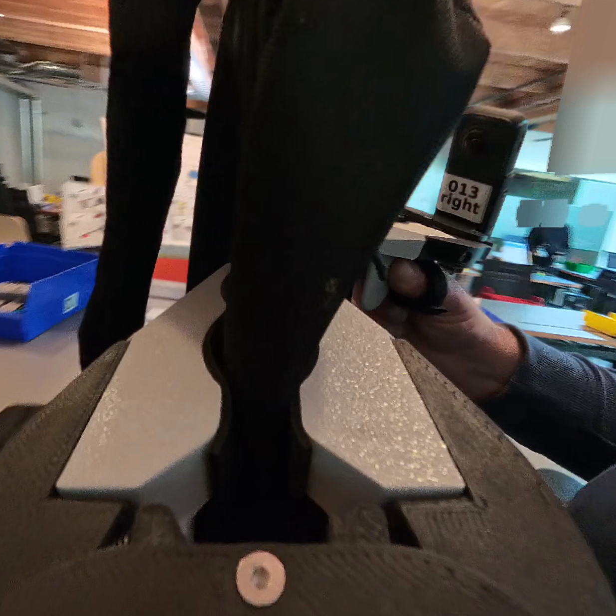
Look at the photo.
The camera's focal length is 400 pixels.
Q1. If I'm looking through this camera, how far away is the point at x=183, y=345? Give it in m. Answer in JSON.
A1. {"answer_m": 0.089}

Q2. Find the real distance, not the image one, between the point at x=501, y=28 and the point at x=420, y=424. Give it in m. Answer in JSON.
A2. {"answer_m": 5.945}

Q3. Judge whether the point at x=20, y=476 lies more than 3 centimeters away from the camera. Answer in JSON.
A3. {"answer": true}

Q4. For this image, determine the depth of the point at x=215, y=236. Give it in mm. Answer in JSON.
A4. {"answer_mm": 123}

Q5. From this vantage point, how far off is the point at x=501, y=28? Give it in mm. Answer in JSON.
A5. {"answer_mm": 4682}

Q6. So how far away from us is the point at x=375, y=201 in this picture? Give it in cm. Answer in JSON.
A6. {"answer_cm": 7.0}

